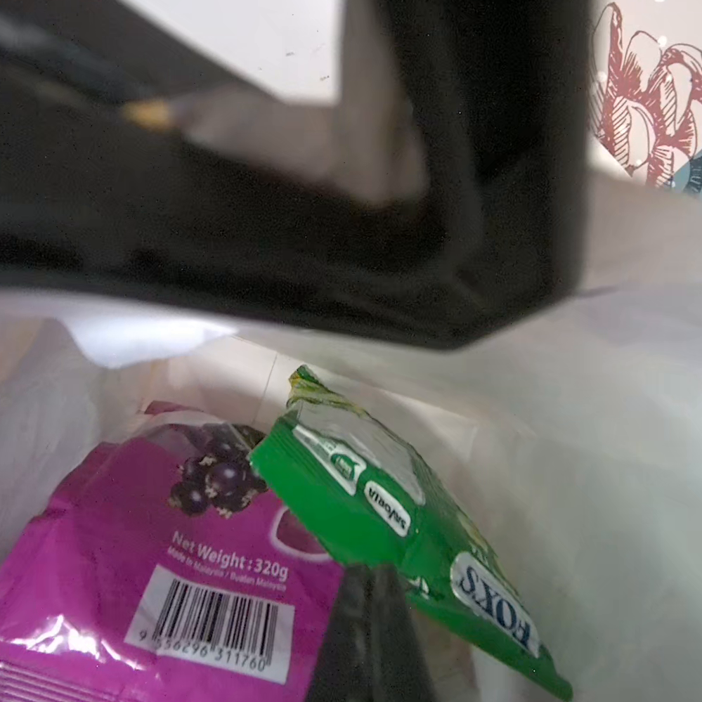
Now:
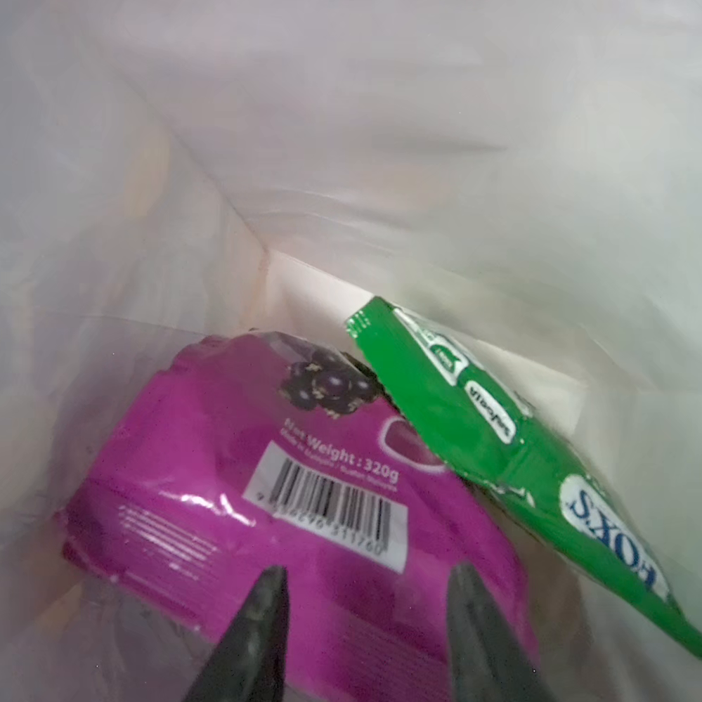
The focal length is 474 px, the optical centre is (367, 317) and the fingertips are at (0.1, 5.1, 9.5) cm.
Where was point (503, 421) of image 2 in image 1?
[399, 515]
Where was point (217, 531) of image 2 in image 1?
[99, 678]
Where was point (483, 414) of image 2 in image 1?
[380, 513]
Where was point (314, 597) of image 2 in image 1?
out of view
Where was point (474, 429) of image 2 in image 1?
[371, 530]
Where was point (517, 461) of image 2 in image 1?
[412, 552]
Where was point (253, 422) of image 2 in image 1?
[136, 551]
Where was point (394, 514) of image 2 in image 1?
[280, 620]
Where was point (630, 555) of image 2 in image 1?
[509, 618]
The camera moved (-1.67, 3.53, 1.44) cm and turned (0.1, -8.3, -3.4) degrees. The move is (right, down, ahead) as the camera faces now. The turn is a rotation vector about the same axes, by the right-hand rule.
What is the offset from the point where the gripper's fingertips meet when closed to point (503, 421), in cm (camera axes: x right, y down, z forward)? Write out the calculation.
Match in image 1: (399, 515)
Lens distortion: small, but non-square pixels can throw off triangulation
Depth ≈ 15.1 cm
Right of the camera ≈ 4.3 cm
Down from the camera ≈ 3.1 cm
Offset = (right, down, depth) − fingertips = (4.3, 3.1, 15.1) − (0.1, 5.1, 9.5) = (4.2, -2.0, 5.6) cm
If I closed now, would that point be between the fingertips? no
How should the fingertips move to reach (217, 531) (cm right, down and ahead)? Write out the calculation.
Match in image 1: (99, 678)
Lens distortion: small, but non-square pixels can throw off triangulation
Depth ≈ 12.2 cm
Right of the camera ≈ -3.9 cm
Down from the camera ≈ 5.1 cm
Offset = (right, down, depth) − fingertips = (-3.9, 5.1, 12.2) − (0.1, 5.1, 9.5) = (-4.0, 0.0, 2.7) cm
If I closed now, would that point be between the fingertips? no
